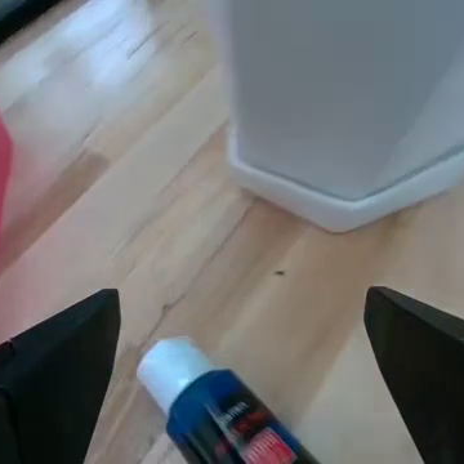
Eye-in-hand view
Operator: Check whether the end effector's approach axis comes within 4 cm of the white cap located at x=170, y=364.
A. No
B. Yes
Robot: A
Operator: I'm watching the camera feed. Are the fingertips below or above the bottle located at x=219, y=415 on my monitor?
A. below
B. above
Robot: B
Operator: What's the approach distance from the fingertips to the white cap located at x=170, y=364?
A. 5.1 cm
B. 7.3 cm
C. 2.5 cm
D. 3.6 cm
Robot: D
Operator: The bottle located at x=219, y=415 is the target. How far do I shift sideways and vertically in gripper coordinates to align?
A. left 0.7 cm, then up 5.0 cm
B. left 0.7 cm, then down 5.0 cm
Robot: B
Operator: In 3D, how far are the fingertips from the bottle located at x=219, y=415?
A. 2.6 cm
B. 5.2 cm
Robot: B
